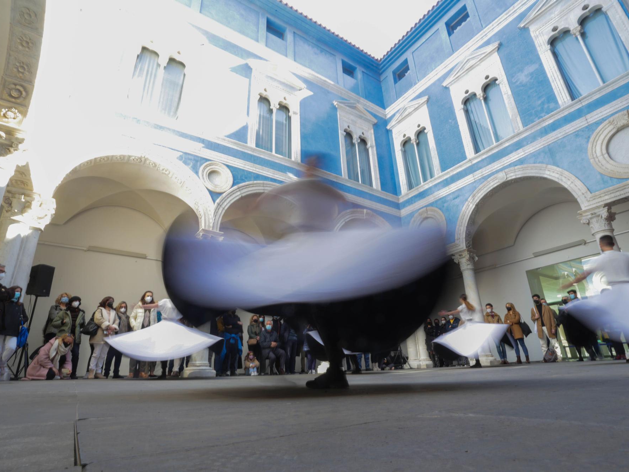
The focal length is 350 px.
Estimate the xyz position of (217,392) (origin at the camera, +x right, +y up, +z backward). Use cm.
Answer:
(-62, -100, -225)

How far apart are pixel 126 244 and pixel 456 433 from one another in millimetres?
11520

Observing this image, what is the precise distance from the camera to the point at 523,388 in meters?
1.71

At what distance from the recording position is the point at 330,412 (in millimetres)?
1126

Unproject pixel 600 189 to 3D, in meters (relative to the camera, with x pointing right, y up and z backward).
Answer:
(6.43, 1.04, -7.99)

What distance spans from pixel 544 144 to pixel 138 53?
1118 cm

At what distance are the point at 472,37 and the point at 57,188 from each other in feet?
44.1

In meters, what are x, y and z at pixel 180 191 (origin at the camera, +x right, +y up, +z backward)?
(-3.31, 1.10, -8.64)

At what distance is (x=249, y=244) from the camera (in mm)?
2239

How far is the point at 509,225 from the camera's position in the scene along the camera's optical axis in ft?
41.0

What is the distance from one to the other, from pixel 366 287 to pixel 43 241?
34.8 ft

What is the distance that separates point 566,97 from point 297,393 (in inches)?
427

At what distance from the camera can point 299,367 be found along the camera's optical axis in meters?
11.7

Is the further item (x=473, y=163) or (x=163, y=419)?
(x=473, y=163)

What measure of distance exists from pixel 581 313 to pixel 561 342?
9.67 m

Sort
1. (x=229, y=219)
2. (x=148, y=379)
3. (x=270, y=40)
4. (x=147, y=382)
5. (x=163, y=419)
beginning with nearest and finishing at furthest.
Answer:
1. (x=163, y=419)
2. (x=147, y=382)
3. (x=148, y=379)
4. (x=229, y=219)
5. (x=270, y=40)

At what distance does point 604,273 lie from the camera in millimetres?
3659

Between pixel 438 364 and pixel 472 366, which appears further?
pixel 438 364

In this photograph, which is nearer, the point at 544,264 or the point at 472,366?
the point at 472,366

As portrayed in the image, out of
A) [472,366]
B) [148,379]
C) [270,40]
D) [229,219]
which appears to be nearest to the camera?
[148,379]

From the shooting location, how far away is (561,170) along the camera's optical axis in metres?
8.79

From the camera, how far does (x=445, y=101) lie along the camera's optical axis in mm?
12539

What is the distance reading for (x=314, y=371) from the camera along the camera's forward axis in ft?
29.6
